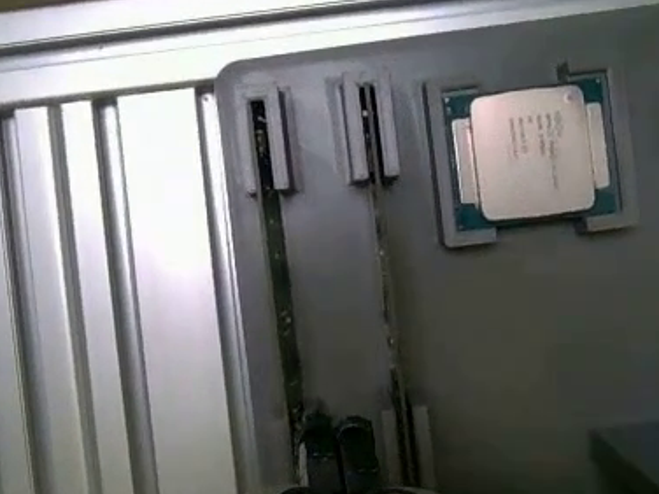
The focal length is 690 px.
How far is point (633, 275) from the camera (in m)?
0.237
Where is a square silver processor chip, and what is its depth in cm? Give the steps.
Location: (531, 148)
Endpoints: (523, 90), (538, 216)
Span in pixels = sqrt((538 - 523)**2 + (216 - 90)**2) = 127 px
True span ~ 4.2 cm
Distance = focal length * true span / span in pixels = 690 * 4.2 / 127 = 22.8 cm
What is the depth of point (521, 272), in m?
0.239
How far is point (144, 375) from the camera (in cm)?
25.8
